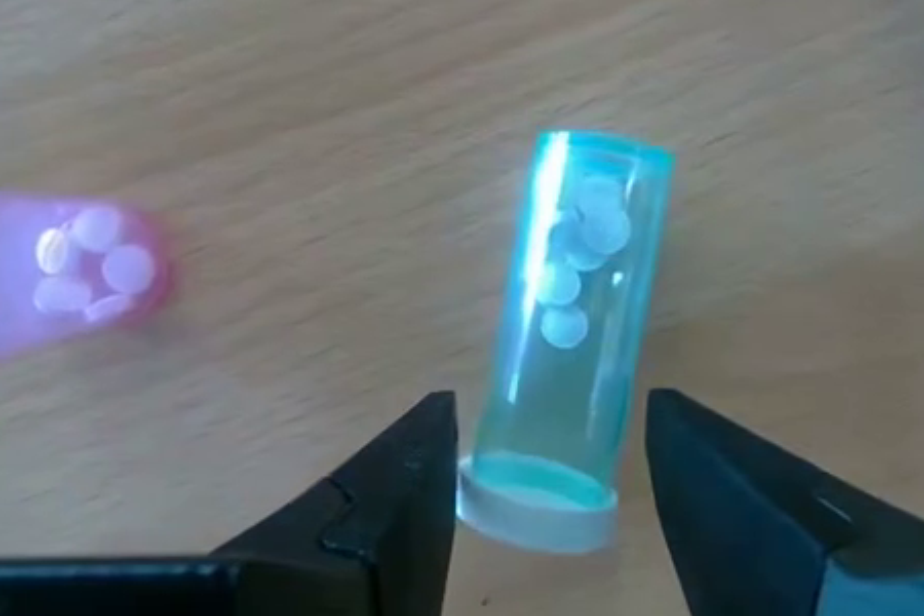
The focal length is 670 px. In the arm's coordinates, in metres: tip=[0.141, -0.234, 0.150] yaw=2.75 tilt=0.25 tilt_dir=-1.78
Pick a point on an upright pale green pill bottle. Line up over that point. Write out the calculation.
Upright pale green pill bottle: at (559, 343)
Where the gripper would land: (565, 416)
Offset right in the image ≈ -0.001 m
Offset up in the image ≈ 0.012 m
Image right, in the arm's axes = (cos(yaw), sin(yaw)) = (cos(2.75), sin(2.75)) = (-0.924, 0.382)
Image up, in the arm's axes = (-sin(yaw), cos(yaw)) = (-0.382, -0.924)
Move = offset right · image right + offset up · image up = -0.001 · (-0.924, 0.382) + 0.012 · (-0.382, -0.924) = (-0.004, -0.011) m
Goal = tip + move = (0.141, -0.234) + (-0.004, -0.011) = (0.137, -0.245) m
Distance to move = √((-0.004)² + (-0.011)²) = 0.012 m
Lined up to begin with (within 0.02 m)? 0.012 < 0.02, so yes
